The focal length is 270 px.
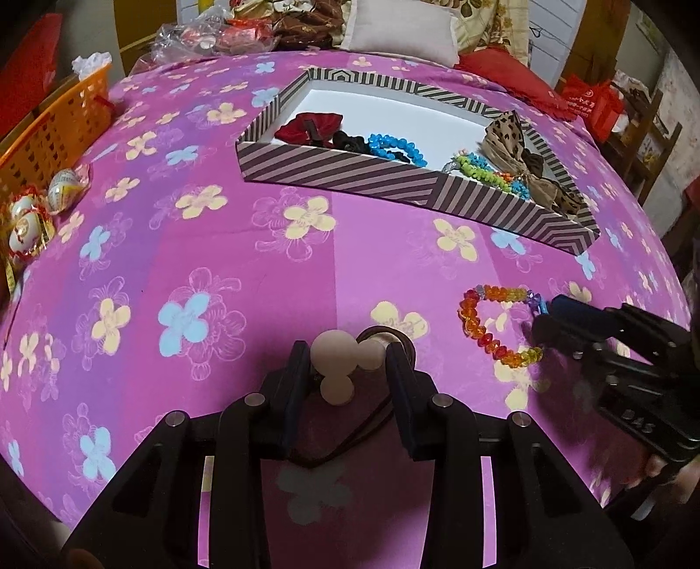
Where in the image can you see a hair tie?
(346,371)

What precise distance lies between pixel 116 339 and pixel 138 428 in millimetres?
58

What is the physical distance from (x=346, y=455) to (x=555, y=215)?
0.224 metres

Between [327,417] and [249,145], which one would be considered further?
[249,145]

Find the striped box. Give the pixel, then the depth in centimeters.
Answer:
(332, 173), 17.9 centimeters

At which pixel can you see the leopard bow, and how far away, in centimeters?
(521, 157), 22.4 centimeters

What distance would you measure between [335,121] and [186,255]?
18.3 cm

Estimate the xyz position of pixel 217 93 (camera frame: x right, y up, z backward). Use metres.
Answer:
(-0.199, 0.298, -0.302)

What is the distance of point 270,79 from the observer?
335mm

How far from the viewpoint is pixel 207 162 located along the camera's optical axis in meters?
0.207

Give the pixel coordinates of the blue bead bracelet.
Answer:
(393,142)

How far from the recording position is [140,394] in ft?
0.359

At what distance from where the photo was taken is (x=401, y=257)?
0.171 m

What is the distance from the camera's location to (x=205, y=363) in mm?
125

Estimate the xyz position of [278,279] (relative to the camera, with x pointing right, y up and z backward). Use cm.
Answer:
(-4.0, 0.4, -15.4)

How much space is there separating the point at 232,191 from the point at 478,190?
18.4 cm

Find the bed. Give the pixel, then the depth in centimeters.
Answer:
[218, 271], 15.3 centimeters

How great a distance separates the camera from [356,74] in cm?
27.6

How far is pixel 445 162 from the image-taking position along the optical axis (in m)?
0.234

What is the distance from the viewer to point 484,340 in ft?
0.475

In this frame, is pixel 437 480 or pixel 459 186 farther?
pixel 459 186
